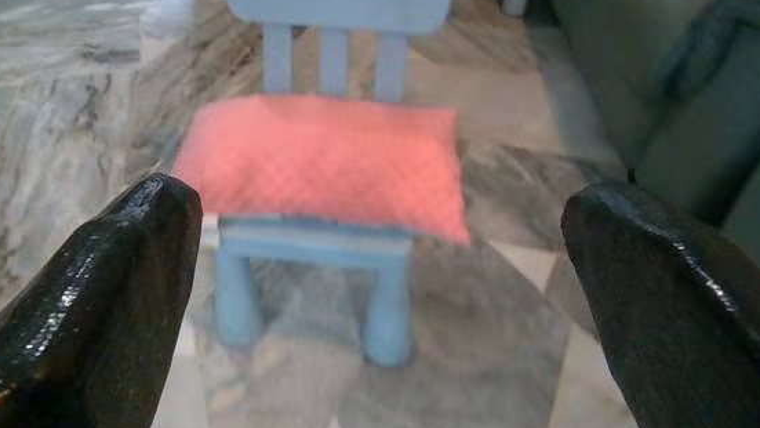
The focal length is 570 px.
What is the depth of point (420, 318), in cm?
102.5
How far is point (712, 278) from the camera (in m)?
0.068
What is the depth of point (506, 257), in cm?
112.8
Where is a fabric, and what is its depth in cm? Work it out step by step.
Pixel: (302, 155)
Edge pixels: (182, 144), (459, 176)
Size in the image = √((459 − 182)² + (176 − 144)²) = 279 px
Real size ≈ 41.3 cm
Depth = focal length × real size ÷ size in the image = 570 × 41.3 ÷ 279 = 84.4 cm
